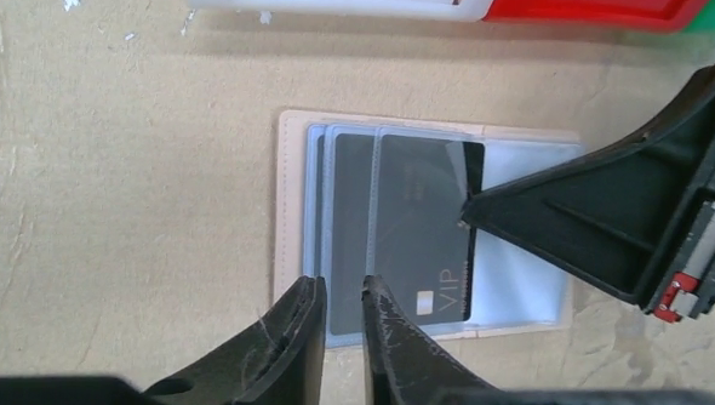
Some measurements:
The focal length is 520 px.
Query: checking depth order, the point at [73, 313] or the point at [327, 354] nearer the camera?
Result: point at [73, 313]
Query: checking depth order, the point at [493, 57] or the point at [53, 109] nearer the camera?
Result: point at [53, 109]
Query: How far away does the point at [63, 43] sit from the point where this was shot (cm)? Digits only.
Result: 19.1
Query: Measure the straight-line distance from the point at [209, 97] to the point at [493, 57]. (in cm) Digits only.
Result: 13.9
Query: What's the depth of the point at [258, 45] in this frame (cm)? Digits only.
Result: 21.6
